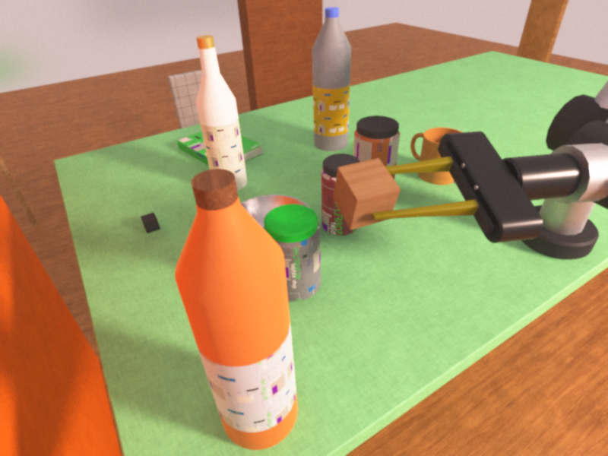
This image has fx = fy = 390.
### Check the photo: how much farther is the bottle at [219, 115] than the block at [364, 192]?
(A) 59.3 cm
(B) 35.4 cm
(B) 35.4 cm

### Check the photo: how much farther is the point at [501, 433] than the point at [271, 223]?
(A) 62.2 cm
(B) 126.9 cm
(A) 62.2 cm

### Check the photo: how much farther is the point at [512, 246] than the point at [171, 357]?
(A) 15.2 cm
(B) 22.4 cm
(A) 15.2 cm

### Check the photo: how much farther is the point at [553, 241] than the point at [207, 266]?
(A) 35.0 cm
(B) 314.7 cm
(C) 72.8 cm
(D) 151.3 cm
(A) 35.0 cm

